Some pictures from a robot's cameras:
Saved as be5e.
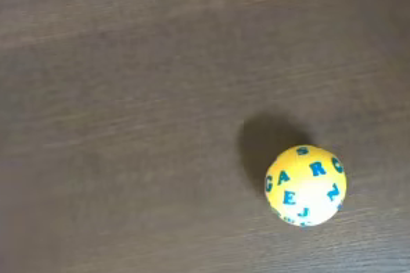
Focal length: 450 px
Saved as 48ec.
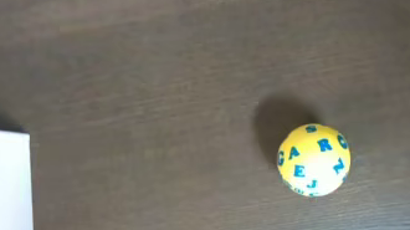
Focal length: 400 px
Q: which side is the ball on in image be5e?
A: right
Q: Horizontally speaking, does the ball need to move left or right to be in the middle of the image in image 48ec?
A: left
